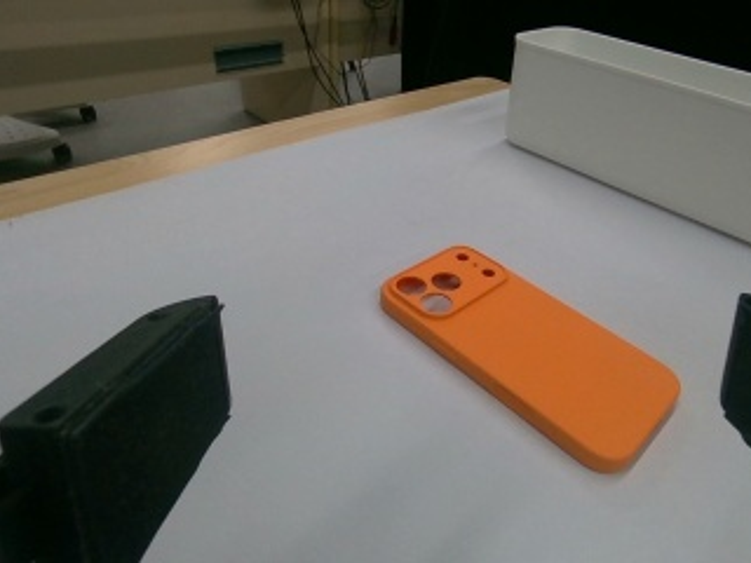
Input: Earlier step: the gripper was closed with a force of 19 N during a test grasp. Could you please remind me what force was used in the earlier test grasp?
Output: The test grasp used a force of 19 N.
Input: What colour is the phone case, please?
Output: Bright orange
Input: Give an estimate of the overall length of the case at pixel (526, 353). Use m.
Output: 0.148
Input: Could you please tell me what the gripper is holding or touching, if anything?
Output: The gripper does not appear to be holding or touching anything.
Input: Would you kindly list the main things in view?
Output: In view are a phone case, a long open container, a table with a pale top, the two dark gripper fingers, and some cables and a wheeled base in the background.
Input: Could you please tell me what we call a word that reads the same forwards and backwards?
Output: A word that reads the same in both directions is called a palindrome.
